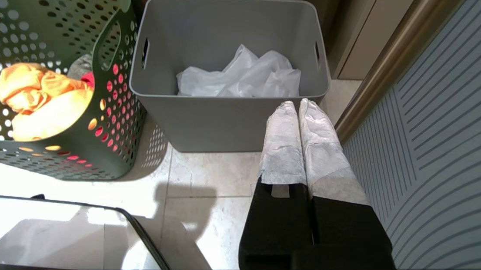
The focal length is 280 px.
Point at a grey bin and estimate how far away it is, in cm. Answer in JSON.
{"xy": [221, 124], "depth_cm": 58.7}
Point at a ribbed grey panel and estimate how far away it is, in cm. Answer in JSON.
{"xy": [451, 136], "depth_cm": 26.6}
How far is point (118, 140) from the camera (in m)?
0.582
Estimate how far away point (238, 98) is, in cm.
49.1
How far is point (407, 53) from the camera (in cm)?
22.1
